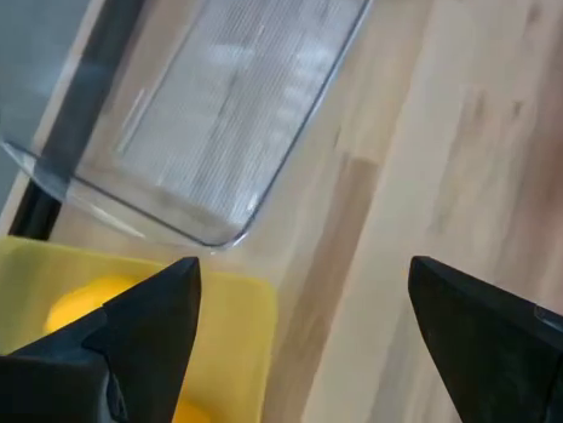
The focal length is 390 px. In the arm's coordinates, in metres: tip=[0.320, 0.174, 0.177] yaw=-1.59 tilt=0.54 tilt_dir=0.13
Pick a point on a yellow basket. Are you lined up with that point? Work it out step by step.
Yellow basket: pixel (29, 272)
Going straight down, the gripper lands at: (306, 281)
Error right in the image ≈ -0.194 m
Error up in the image ≈ 0.007 m
Image right, in the arm's axes = (cos(yaw), sin(yaw)) = (cos(-1.59), sin(-1.59)) = (-0.019, -1.000)
Image up, in the arm's axes = (-sin(yaw), cos(yaw)) = (1.000, -0.019)
Move = error right · image right + error up · image up = -0.194 · (-0.019, -1.000) + 0.007 · (1.000, -0.019) = (0.011, 0.194) m
Goal = tip + move = (0.320, 0.174) + (0.011, 0.194) = (0.331, 0.368) m
Length of the move = √(0.011² + 0.194²) = 0.194 m
Lined up (within 0.02 m)? 0.194 ≥ 0.02, so no
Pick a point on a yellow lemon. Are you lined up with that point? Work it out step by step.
Yellow lemon: pixel (84, 301)
Going straight down, the gripper lands at: (306, 281)
Error right in the image ≈ -0.142 m
Error up in the image ≈ -0.012 m
Image right, in the arm's axes = (cos(yaw), sin(yaw)) = (cos(-1.59), sin(-1.59)) = (-0.019, -1.000)
Image up, in the arm's axes = (-sin(yaw), cos(yaw)) = (1.000, -0.019)
Move = error right · image right + error up · image up = -0.142 · (-0.019, -1.000) + (-0.012) · (1.000, -0.019) = (-0.009, 0.142) m
Goal = tip + move = (0.320, 0.174) + (-0.009, 0.142) = (0.311, 0.316) m
Length of the move = √((-0.009)² + 0.142²) = 0.142 m
Lined up (within 0.02 m)? 0.142 ≥ 0.02, so no
